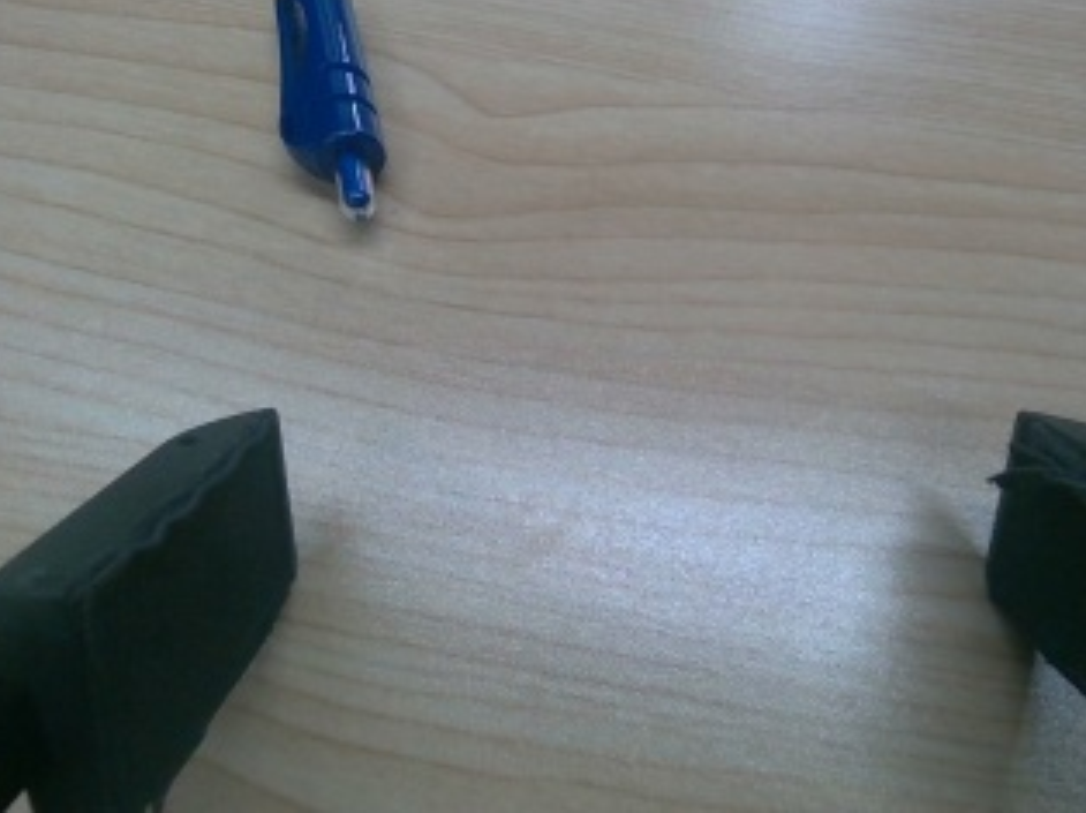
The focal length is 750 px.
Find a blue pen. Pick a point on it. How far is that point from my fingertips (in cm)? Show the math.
Where the fingertips would meet: at (631, 455), depth ≈ 11.2 cm
Blue pen: at (326, 102), depth ≈ 12.3 cm
Ahead = object depth - fingertip depth = 12.3 - 11.2 = 1.1 cm
Right of the fingertips ≈ -4.9 cm
Down from the fingertips ≈ -5.7 cm
Total distance = sqrt(ahead^2 + right^2 + down^2) = sqrt(1.1^2 + (-4.9)^2 + (-5.7)^2) = 7.6 cm
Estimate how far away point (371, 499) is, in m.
0.103
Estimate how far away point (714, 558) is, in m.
0.100
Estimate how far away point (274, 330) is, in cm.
11.5
